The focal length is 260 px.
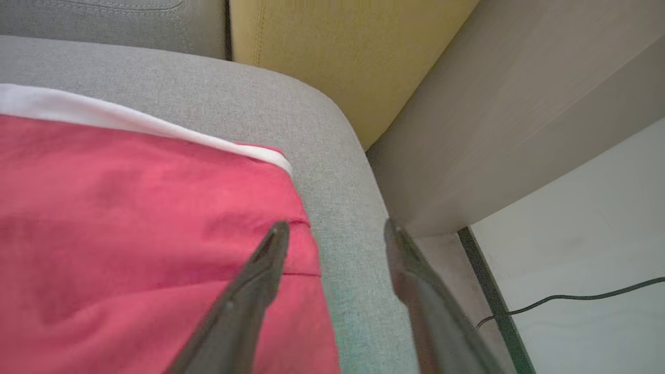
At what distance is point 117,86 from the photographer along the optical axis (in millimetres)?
191

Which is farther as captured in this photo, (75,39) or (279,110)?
(75,39)

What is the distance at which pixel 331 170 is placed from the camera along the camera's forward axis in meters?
0.228

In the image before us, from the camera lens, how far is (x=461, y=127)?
418 mm

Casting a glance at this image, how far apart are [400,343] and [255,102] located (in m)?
0.234

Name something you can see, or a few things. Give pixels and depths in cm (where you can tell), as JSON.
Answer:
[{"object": "red garment", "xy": [129, 234]}, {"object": "grey cushion", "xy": [332, 172], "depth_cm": 22.7}]

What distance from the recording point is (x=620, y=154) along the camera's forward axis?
437mm

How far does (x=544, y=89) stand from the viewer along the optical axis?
306mm

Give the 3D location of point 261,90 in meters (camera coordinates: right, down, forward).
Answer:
(-0.070, -0.116, 0.251)

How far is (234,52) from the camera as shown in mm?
375

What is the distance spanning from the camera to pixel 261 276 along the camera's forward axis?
0.267 feet

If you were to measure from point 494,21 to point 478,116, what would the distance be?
128 mm

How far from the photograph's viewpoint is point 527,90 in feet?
1.063

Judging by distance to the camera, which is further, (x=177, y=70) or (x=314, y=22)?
(x=314, y=22)

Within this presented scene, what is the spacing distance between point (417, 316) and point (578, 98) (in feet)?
1.185

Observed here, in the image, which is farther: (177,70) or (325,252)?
(177,70)

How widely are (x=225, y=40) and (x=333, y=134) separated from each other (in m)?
0.265

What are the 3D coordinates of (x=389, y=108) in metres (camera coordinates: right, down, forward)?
(0.101, -0.176, 0.454)
